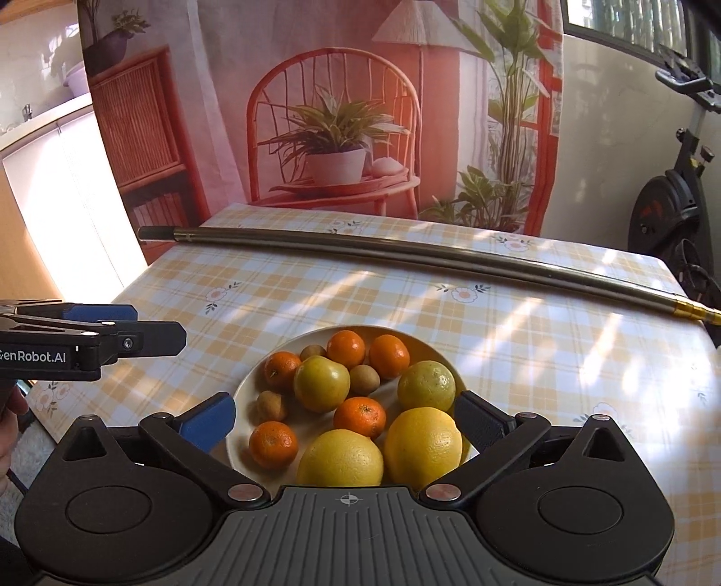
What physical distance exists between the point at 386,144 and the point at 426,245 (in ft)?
1.413

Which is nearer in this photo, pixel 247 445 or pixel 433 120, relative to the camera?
pixel 247 445

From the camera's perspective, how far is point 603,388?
25.6 centimetres

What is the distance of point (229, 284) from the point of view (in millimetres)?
447

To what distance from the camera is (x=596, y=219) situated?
3.741 feet

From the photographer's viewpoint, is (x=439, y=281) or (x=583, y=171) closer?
(x=439, y=281)

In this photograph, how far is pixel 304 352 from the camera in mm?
302

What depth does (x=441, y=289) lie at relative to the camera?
15.61 inches

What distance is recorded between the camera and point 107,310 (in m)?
0.201

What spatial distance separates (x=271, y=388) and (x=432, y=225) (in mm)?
383

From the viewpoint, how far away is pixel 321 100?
24.31 inches

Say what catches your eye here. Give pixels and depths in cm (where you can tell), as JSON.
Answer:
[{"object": "cream plate", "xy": [241, 397]}, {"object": "green-yellow fruit", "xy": [321, 383], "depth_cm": 25.3}]

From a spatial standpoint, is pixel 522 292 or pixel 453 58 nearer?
pixel 522 292

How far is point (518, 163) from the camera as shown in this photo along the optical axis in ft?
2.653

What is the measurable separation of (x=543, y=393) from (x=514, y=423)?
0.230m

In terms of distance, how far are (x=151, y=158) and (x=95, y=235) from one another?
2.221 feet

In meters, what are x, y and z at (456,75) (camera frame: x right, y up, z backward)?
(0.266, 0.576, -0.623)

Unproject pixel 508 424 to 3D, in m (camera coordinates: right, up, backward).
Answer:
(0.048, -0.032, -0.087)
